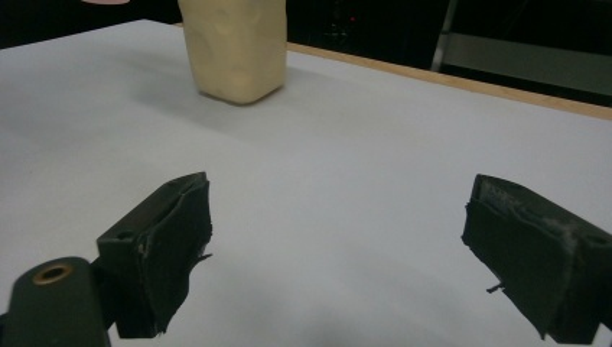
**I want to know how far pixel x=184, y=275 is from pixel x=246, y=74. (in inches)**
10.1 inches.

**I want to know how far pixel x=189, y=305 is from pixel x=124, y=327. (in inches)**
3.8 inches.

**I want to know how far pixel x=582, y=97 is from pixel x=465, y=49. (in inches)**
20.7 inches.

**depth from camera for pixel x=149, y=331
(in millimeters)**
66 millimeters.

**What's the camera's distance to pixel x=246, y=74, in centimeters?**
30.1 centimeters.

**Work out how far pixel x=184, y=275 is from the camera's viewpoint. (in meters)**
0.077 meters.

